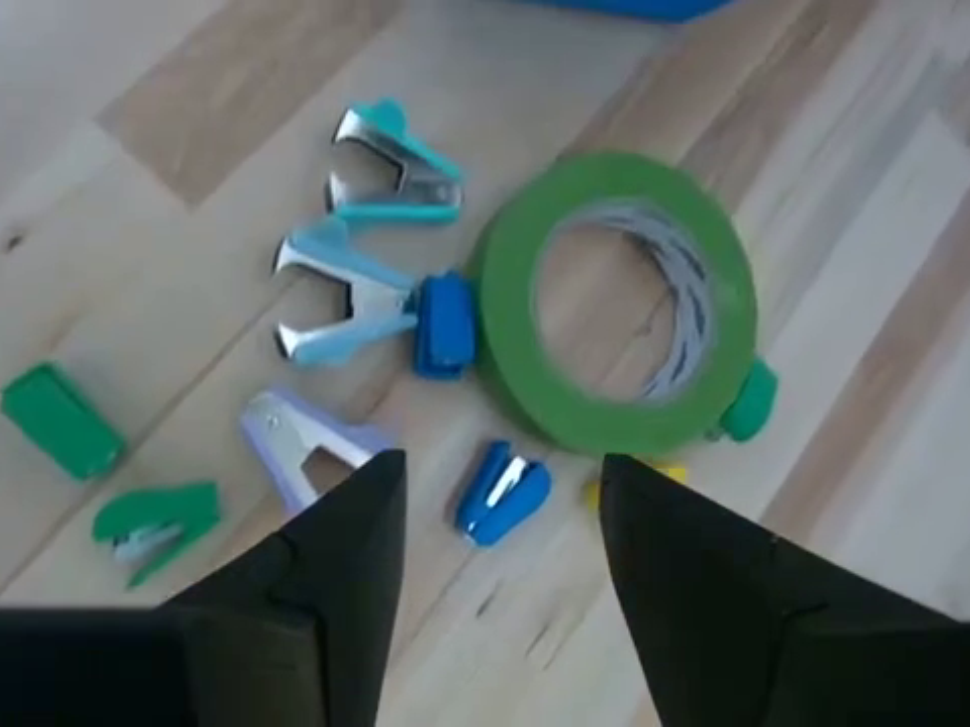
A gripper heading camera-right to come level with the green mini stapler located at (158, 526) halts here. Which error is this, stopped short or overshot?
Overshot
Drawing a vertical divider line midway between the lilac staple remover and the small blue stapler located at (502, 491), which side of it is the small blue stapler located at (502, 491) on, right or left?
Right
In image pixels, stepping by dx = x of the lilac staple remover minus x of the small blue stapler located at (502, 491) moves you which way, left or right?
Left
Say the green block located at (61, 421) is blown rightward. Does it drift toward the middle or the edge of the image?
The middle
